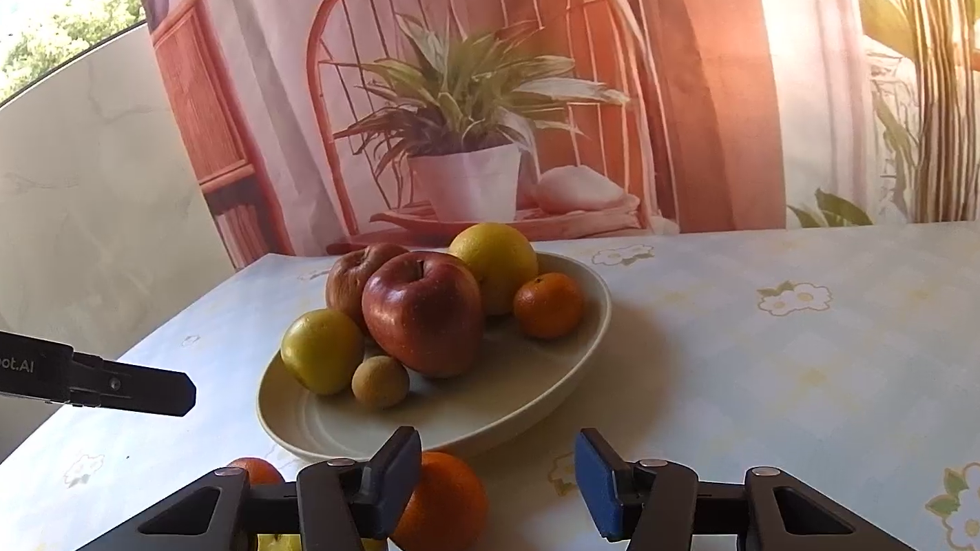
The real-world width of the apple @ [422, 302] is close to 2.3 in.
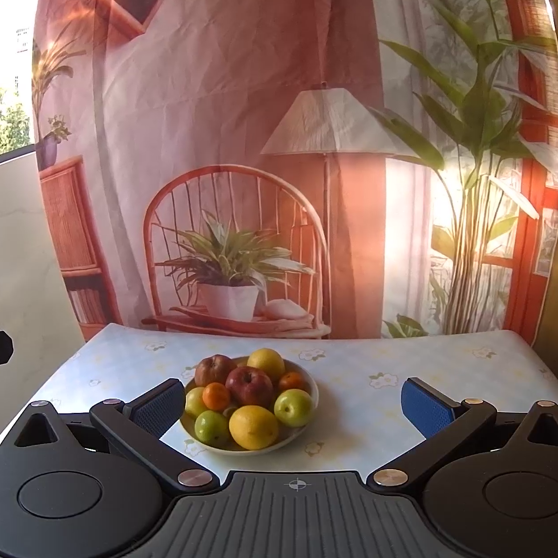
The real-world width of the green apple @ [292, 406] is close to 1.8 in.
